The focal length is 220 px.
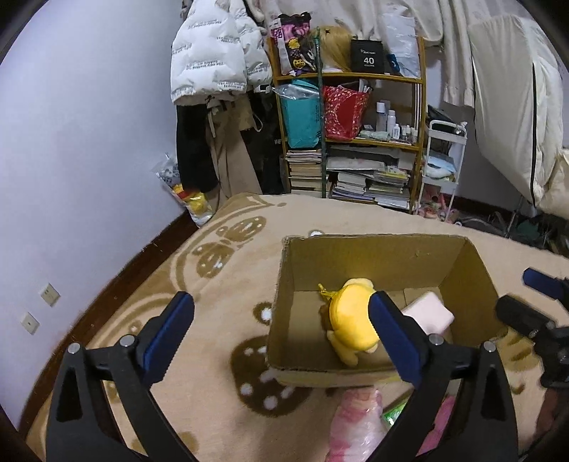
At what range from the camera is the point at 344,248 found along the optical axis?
0.803 ft

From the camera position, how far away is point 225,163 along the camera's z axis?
3.491ft

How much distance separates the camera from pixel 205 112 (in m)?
0.853

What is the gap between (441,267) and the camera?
0.245 metres

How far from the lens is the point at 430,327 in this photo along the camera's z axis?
187mm

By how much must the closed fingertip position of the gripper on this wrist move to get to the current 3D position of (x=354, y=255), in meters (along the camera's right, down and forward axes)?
(0.087, -0.007, 0.120)

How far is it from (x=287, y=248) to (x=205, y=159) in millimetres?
902

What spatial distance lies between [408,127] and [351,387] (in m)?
1.100

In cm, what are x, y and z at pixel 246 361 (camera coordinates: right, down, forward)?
(-4.4, 16.3, 23.8)

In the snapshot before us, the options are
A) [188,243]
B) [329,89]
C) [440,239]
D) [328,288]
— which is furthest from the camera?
[329,89]

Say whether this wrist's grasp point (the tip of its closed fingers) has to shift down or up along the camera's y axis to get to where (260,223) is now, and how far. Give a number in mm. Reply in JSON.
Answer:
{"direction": "up", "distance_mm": 55}

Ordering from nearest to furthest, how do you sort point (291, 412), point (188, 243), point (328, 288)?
point (291, 412), point (328, 288), point (188, 243)

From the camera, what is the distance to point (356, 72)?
743 mm

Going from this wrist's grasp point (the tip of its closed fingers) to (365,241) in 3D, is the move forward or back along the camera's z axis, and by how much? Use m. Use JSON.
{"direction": "forward", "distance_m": 0.104}

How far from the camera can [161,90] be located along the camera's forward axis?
2.874 feet

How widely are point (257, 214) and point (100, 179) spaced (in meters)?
0.839

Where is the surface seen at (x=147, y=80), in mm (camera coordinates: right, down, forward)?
(-699, -788, 777)

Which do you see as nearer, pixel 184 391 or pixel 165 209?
pixel 184 391

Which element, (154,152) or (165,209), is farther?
(165,209)

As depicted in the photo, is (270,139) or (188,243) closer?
(188,243)

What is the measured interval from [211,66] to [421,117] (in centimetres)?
88.2

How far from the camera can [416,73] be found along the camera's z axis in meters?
0.614

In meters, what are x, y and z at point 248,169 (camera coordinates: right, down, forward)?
(-0.171, -0.318, 1.085)

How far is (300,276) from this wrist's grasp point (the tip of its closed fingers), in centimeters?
15.8

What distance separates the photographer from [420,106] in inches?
28.88

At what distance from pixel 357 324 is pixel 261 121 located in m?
1.121

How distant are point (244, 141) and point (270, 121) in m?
0.194
